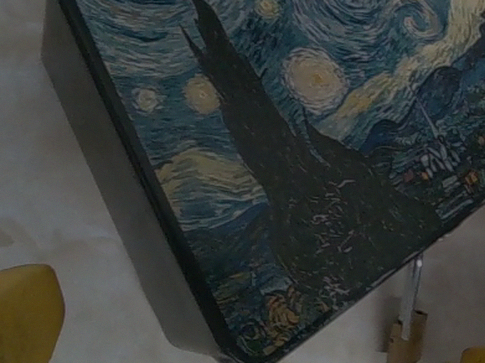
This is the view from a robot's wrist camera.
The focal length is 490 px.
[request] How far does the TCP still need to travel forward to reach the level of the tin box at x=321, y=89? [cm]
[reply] 13.3 cm.
